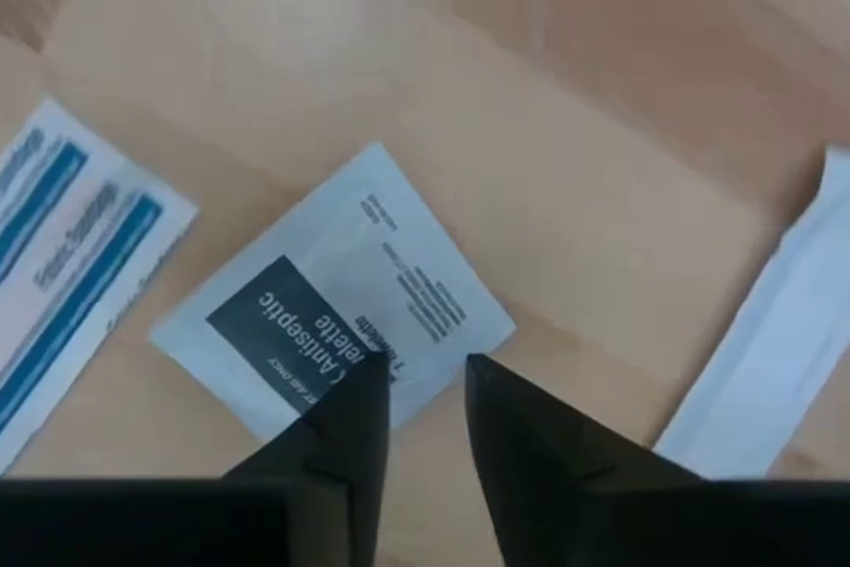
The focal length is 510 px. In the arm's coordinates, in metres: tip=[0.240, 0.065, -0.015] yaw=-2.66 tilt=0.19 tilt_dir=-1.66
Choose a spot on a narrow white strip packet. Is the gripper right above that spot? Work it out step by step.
Narrow white strip packet: at (40, 265)
Spot straight below the gripper: (428, 373)
Gap right in the picture: about -0.068 m
Gap up in the picture: about 0.026 m
Picture right, in the arm's axes = (cos(yaw), sin(yaw)) = (cos(-2.66), sin(-2.66)) = (-0.886, -0.463)
Picture up, in the arm's axes = (-sin(yaw), cos(yaw)) = (0.463, -0.886)
Move = gap right * picture right + gap up * picture up = -0.068 * (-0.886, -0.463) + 0.026 * (0.463, -0.886) = (0.072, 0.008) m
Goal = tip + move = (0.240, 0.065) + (0.072, 0.008) = (0.312, 0.073) m
Length of the move = sqrt(0.072^2 + 0.008^2) = 0.072 m
Lined up (within 0.02 m)? 0.072 >= 0.02, so no
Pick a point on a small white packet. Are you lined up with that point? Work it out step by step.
Small white packet: at (351, 282)
Spot straight below the gripper: (428, 373)
Gap right in the picture: about -0.017 m
Gap up in the picture: about 0.023 m
Picture right, in the arm's axes = (cos(yaw), sin(yaw)) = (cos(-2.66), sin(-2.66)) = (-0.886, -0.463)
Picture up, in the arm's axes = (-sin(yaw), cos(yaw)) = (0.463, -0.886)
Move = gap right * picture right + gap up * picture up = -0.017 * (-0.886, -0.463) + 0.023 * (0.463, -0.886) = (0.026, -0.013) m
Goal = tip + move = (0.240, 0.065) + (0.026, -0.013) = (0.266, 0.052) m
Length of the move = sqrt(0.026^2 + (-0.013)^2) = 0.029 m
Lined up (within 0.02 m)? 0.029 >= 0.02, so no
